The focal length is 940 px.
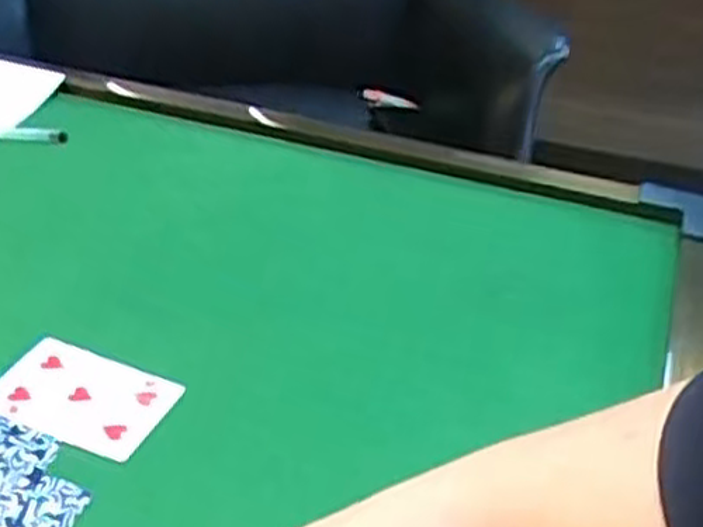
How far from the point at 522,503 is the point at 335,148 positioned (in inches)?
18.84

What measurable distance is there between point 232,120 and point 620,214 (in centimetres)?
29.3

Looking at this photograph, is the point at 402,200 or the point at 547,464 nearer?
the point at 547,464

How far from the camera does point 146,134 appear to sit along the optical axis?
690 mm

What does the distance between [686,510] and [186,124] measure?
56.2cm

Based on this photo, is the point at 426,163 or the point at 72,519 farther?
the point at 426,163

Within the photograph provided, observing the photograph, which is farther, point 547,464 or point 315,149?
point 315,149

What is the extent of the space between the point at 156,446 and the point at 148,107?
0.361 m

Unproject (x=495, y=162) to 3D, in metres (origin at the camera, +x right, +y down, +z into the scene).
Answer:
(0.103, -0.072, 0.677)

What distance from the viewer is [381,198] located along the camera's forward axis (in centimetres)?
64.8

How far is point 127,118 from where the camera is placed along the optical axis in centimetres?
70.4

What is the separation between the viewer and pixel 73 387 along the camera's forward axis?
47.4 centimetres

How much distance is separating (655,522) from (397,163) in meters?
0.485

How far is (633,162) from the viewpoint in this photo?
1725 mm

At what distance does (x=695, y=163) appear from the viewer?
1731mm

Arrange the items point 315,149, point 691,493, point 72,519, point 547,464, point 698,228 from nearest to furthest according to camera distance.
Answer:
point 691,493
point 547,464
point 72,519
point 698,228
point 315,149

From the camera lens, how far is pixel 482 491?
0.787ft

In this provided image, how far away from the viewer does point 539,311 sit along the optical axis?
1.882 ft

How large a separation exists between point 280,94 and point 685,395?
1155 mm

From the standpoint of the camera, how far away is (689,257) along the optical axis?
616mm

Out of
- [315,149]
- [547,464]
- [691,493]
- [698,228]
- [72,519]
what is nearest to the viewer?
[691,493]

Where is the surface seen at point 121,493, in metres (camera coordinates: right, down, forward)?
(-0.105, 0.106, 0.424)

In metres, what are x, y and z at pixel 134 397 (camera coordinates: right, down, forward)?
(-0.110, 0.068, 0.469)
